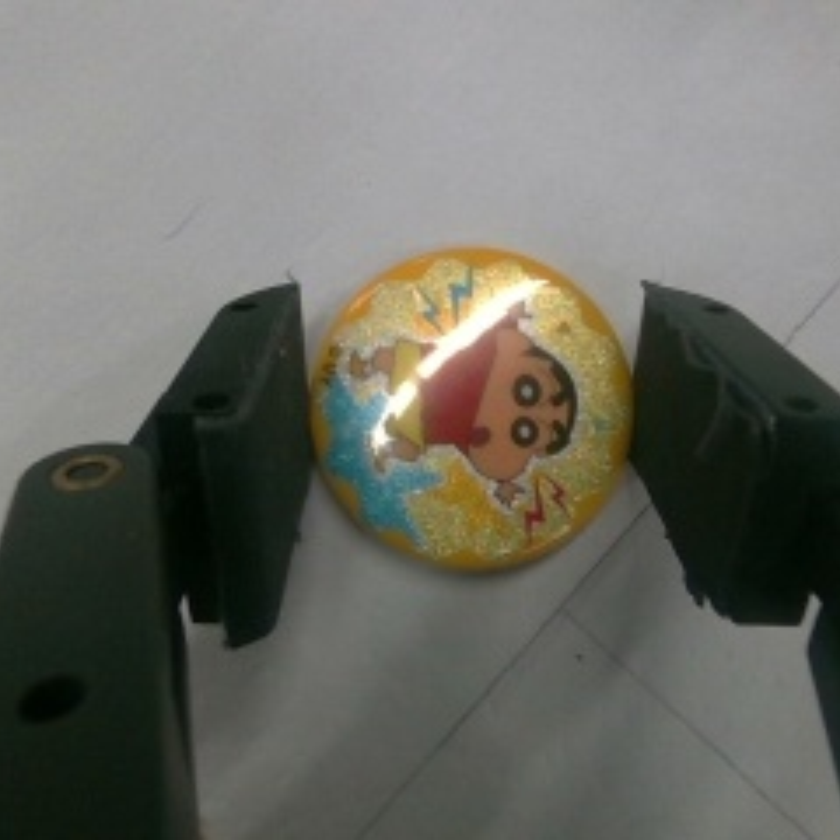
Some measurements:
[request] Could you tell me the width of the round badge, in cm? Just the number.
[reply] 4.2
